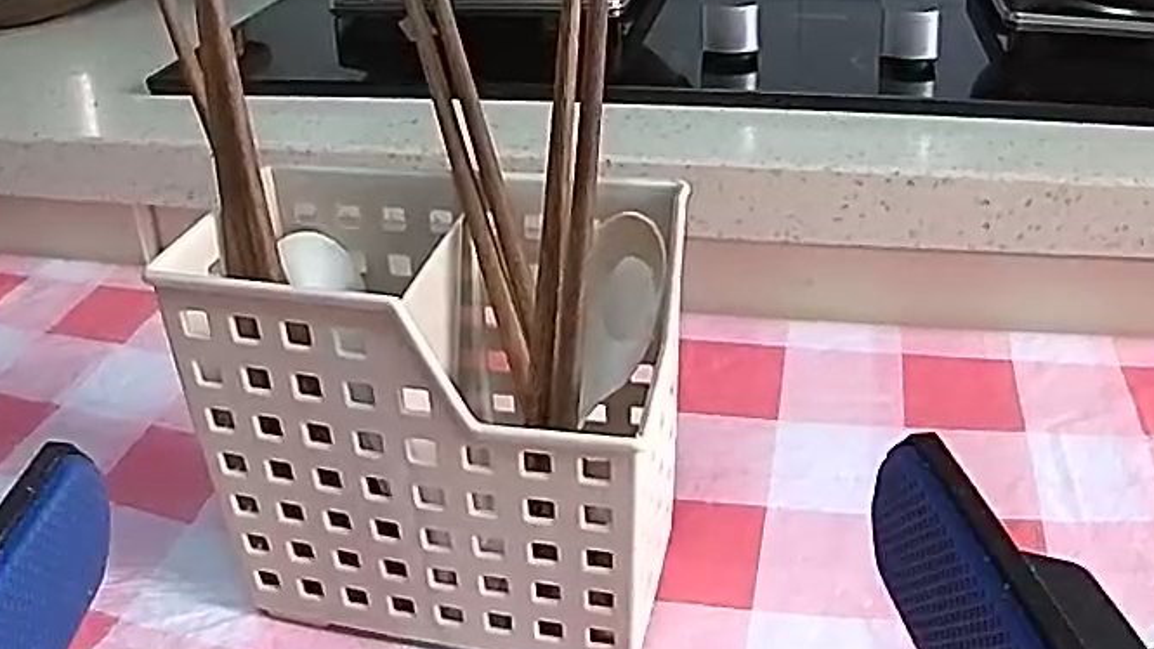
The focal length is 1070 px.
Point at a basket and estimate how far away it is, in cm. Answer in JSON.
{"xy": [382, 481], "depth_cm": 32.0}
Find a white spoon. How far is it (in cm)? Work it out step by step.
Position in the image: (623, 301)
Edge pixels: (620, 388), (629, 213)
Size in the image = sqrt((629 - 620)**2 + (388 - 213)**2) = 175 px
Physical size ~ 5.8 cm
Distance = focal length * physical size / size in the image = 1070 * 5.8 / 175 = 35.5 cm
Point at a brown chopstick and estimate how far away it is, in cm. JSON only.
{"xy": [420, 19], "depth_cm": 35.2}
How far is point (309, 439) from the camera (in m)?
0.317
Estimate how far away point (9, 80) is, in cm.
71.4
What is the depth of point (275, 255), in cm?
33.8
